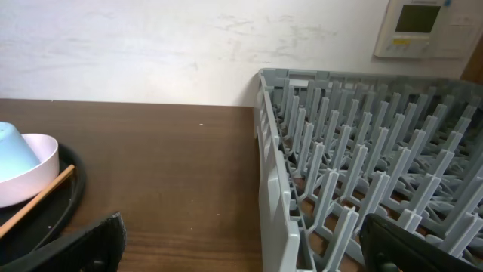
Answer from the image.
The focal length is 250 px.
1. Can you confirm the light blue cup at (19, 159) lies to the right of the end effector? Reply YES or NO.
NO.
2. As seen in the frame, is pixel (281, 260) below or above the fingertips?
Below.
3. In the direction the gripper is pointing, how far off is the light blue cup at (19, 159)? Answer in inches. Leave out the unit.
7.5
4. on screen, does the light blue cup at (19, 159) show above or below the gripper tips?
Above.
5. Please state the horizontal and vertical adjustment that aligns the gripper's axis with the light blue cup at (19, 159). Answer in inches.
10.9 left; 3.3 down
